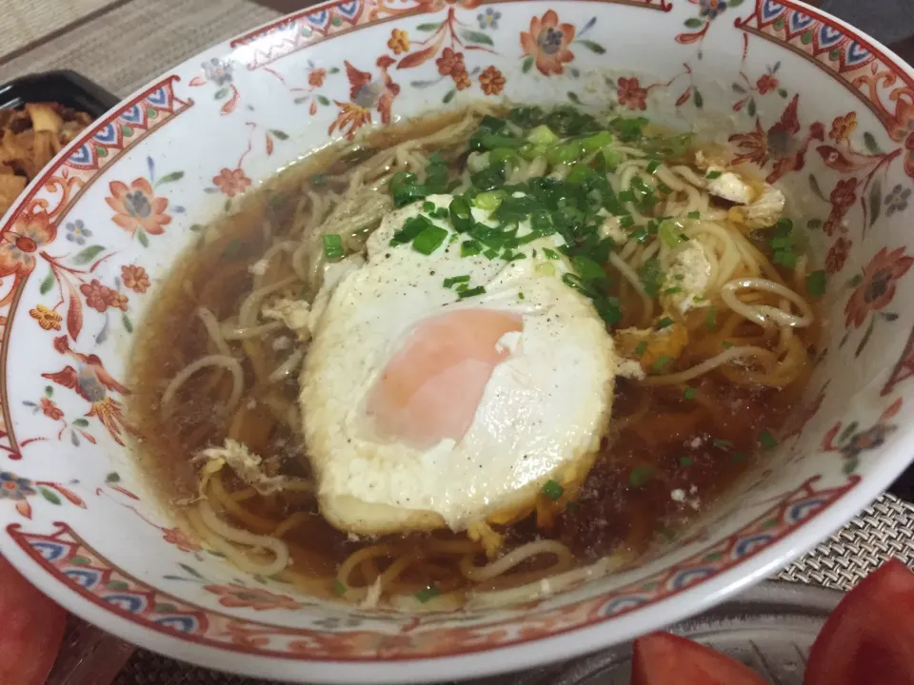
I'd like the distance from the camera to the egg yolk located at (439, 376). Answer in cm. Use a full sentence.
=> The range from the camera to the egg yolk located at (439, 376) is 22.9 cm.
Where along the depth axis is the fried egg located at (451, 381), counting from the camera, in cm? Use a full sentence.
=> The estimated depth of the fried egg located at (451, 381) from the camera is 22.8 cm.
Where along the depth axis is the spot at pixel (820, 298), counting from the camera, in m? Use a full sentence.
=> Along the camera's viewing axis, the spot at pixel (820, 298) is 0.241 m out.
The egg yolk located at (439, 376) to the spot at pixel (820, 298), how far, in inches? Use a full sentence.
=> From the egg yolk located at (439, 376) to the spot at pixel (820, 298) it is 3.9 in.
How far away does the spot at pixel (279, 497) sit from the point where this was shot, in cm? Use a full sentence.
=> The distance from the camera to the spot at pixel (279, 497) is 24.0 cm.
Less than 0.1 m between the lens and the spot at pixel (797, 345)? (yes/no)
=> no
